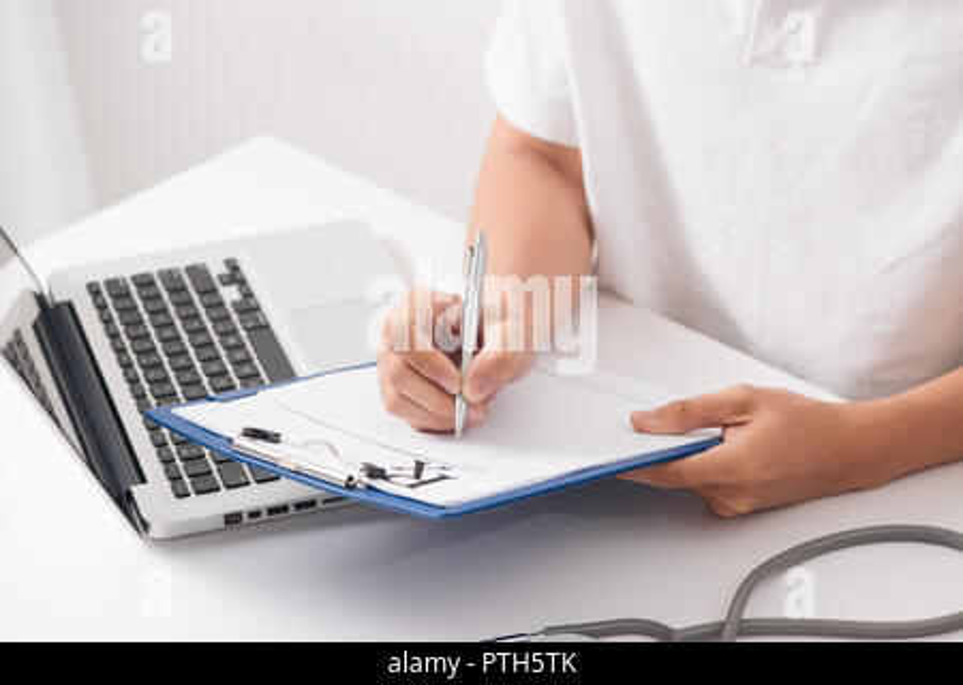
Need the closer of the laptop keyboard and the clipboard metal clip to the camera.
The clipboard metal clip
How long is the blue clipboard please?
Around 34.2 centimeters
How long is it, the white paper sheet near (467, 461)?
Around 33.0 centimeters
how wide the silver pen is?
Around 1.1 centimeters
